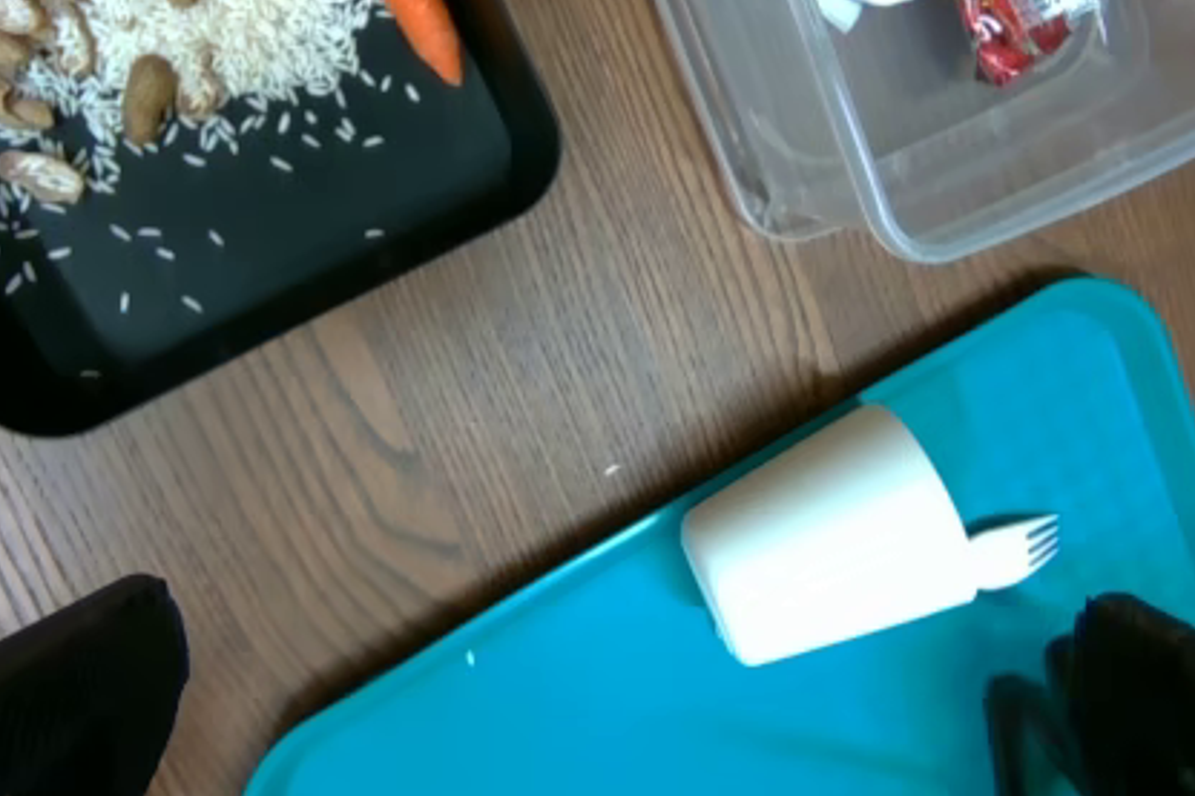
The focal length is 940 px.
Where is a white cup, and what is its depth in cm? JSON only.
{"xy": [828, 550], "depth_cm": 32.0}
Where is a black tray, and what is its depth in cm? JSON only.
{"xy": [56, 357], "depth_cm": 29.8}
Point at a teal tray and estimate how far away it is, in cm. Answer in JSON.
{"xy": [578, 708], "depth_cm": 36.0}
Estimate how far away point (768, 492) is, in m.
0.33
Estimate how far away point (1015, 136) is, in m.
0.37
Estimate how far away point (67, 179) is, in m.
0.29
